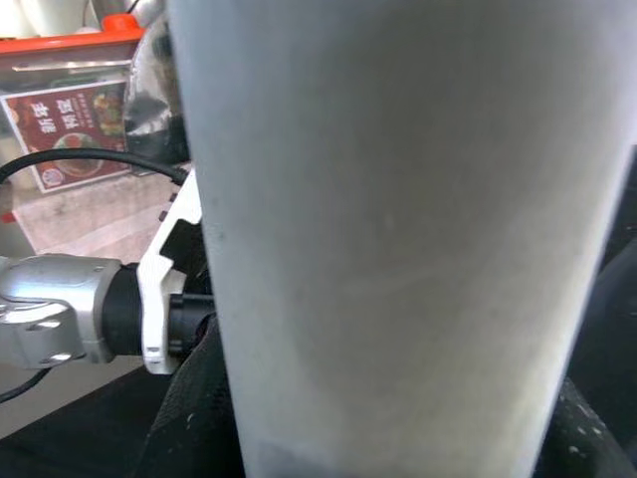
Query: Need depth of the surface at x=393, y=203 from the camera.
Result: about 5 centimeters
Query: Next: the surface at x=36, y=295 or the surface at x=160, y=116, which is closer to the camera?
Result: the surface at x=36, y=295
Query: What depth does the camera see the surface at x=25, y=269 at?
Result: about 23 centimeters
